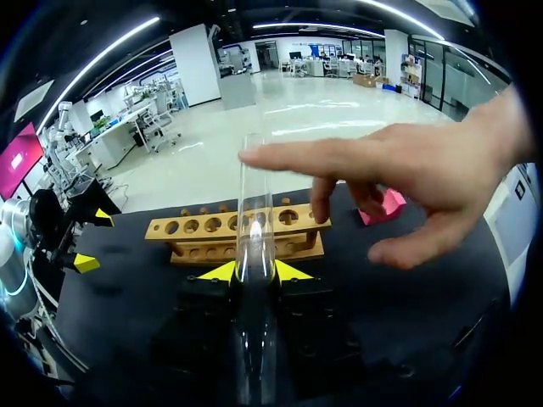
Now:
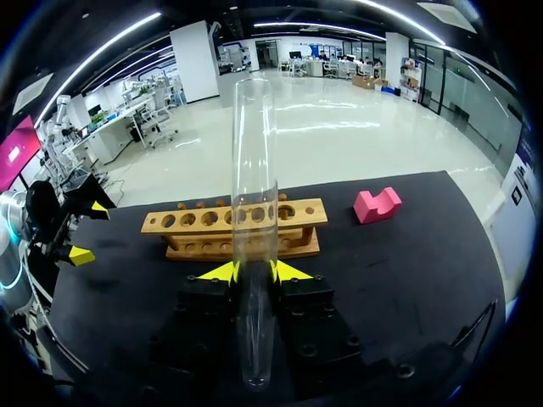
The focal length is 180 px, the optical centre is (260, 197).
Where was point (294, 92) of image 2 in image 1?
[296, 93]
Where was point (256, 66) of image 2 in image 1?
[257, 68]
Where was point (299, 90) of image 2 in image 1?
[300, 90]
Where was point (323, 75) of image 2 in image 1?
[324, 75]
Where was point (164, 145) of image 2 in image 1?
[167, 149]
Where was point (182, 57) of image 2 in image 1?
[183, 60]
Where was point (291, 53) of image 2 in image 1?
[291, 54]
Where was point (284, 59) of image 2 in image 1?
[285, 60]
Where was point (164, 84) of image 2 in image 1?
[165, 88]
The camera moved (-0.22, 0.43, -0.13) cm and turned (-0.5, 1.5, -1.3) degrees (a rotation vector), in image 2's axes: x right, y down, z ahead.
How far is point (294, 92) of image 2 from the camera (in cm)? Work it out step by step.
Same point in image 1: (296, 93)
Lens distortion: too large to triangulate
Depth by eye: about 367.0 cm
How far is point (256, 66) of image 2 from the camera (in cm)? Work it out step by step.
Same point in image 1: (257, 68)
Lens distortion: too large to triangulate
Depth by eye: about 495.2 cm
